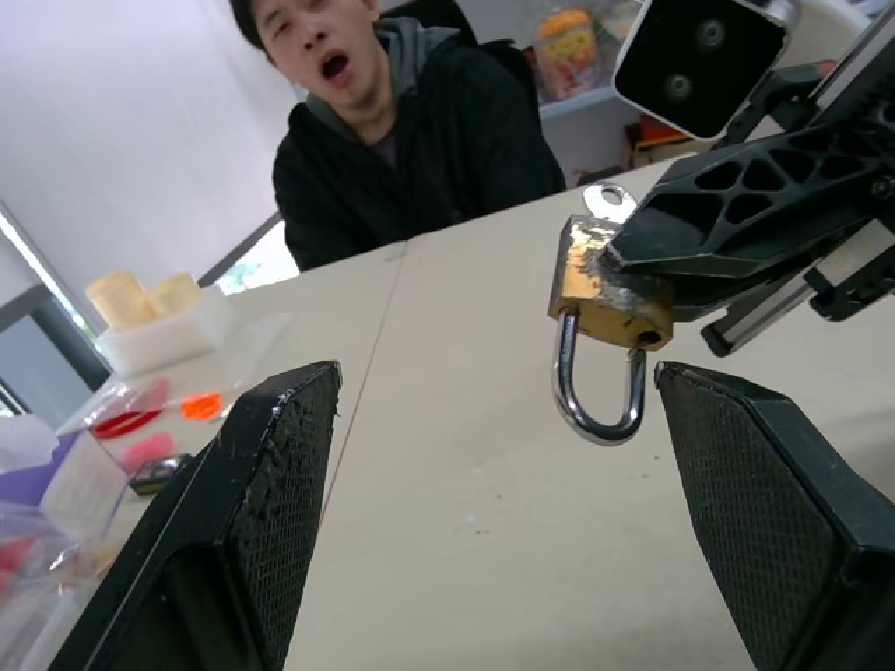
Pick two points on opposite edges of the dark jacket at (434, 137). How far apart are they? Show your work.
Physical size ~ 42.4 cm
Opposite edges: (275, 187), (530, 107)
Size in pixels = sqrt((530 - 275)**2 + (187 - 107)**2) = 267 px
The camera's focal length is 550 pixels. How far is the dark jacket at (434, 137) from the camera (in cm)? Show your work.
Depth = focal length * physical size / size in pixels = 550 * 42.4 / 267 = 87.3 cm
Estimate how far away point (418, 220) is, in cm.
87.8
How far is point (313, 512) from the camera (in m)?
0.086
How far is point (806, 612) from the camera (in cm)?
6.2
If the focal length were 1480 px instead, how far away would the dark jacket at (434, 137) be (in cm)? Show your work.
Depth = focal length * physical size / size in pixels = 1480 * 42.4 / 267 = 235.0 cm
